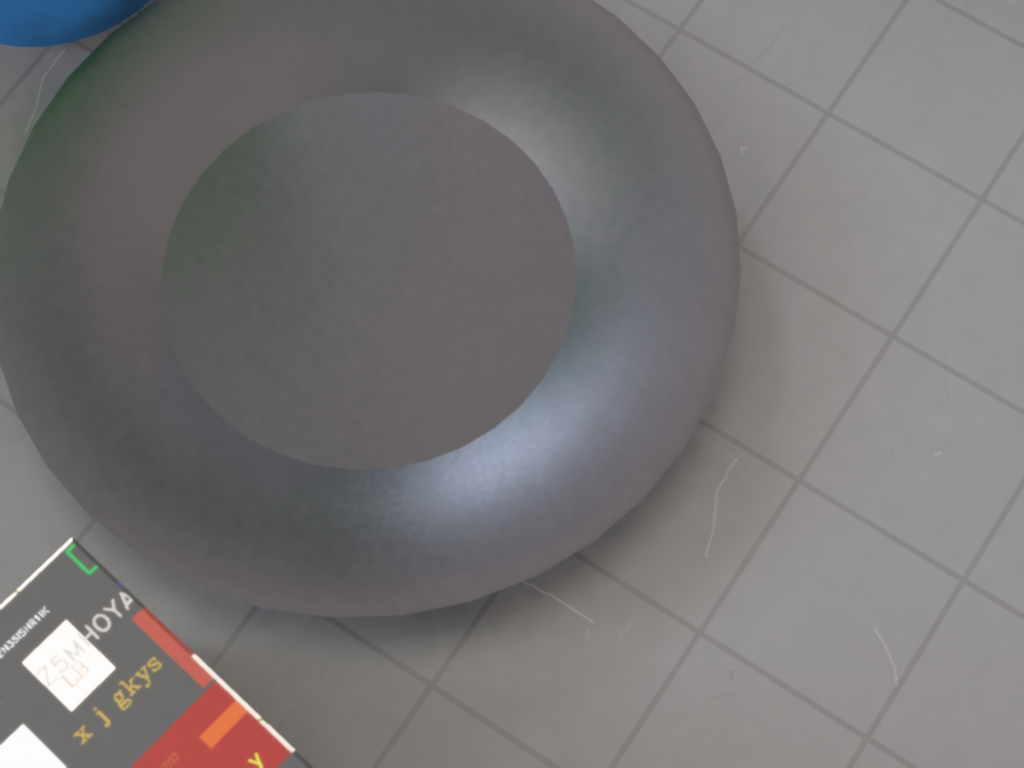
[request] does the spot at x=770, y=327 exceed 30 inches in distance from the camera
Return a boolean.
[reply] False
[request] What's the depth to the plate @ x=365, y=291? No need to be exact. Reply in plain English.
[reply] Around 19 inches.
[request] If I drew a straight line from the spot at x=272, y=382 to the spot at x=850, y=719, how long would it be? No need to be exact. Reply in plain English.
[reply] Approximately 6 inches.
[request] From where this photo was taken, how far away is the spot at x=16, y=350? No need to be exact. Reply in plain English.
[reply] Roughly 19 inches from the viewpoint.
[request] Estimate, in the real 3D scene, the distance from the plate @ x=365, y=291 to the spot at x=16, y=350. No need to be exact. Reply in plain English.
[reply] Around 3 inches, point to point.
